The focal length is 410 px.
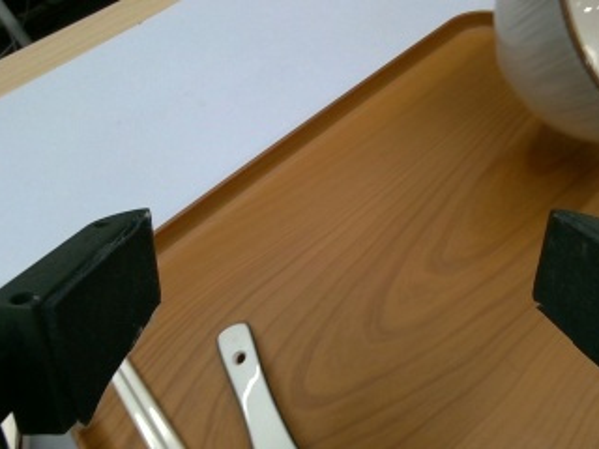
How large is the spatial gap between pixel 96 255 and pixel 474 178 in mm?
211

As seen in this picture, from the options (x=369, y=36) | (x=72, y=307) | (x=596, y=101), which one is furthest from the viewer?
(x=369, y=36)

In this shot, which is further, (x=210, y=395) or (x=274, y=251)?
(x=274, y=251)

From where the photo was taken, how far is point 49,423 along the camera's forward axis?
6.5cm

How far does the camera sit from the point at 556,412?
6.39 inches

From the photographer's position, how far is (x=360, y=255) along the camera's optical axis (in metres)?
0.213

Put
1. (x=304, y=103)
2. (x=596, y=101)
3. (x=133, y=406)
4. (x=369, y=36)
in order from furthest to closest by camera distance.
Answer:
(x=369, y=36) > (x=304, y=103) > (x=133, y=406) > (x=596, y=101)

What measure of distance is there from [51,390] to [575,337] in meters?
0.098

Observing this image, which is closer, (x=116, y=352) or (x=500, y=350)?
(x=116, y=352)

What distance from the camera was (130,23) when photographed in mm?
415

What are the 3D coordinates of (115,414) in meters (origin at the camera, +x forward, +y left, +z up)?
(0.188, 0.084, -0.087)

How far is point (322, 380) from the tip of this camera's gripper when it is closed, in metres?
0.096

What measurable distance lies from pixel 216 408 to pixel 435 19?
1.073 feet

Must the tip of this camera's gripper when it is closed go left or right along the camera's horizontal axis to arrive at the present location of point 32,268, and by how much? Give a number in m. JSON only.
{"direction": "left", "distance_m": 0.061}

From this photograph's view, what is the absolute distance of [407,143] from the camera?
252 mm

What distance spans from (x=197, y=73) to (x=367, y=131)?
6.02 inches

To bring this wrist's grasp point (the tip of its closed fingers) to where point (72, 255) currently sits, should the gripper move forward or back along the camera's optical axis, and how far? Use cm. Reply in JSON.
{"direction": "back", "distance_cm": 3.7}

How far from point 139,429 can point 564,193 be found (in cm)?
24.6

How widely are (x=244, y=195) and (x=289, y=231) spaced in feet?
0.130

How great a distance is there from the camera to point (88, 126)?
307mm

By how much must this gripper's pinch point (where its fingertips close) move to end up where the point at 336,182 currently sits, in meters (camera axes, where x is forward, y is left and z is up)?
(0.130, -0.007, 0.032)

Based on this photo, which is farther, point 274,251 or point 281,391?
point 274,251

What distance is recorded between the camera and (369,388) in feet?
0.581

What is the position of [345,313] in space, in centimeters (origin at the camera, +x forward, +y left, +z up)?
(19.8, -2.3, -4.4)

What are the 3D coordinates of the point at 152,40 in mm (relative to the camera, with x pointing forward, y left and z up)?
(359, 128, 162)

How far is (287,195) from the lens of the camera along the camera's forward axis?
243mm

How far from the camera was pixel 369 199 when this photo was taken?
9.14 inches
